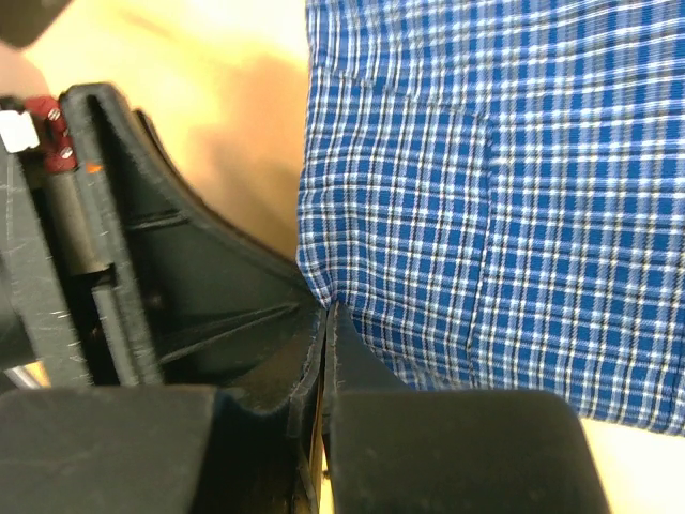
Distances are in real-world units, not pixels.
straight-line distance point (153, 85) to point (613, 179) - 0.210 metres
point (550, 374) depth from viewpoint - 0.128 metres
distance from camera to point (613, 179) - 0.117 metres
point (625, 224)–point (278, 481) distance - 0.112 metres
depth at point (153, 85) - 0.216 metres
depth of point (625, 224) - 0.117 metres
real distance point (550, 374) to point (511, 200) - 0.054 metres
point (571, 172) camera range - 0.121 metres
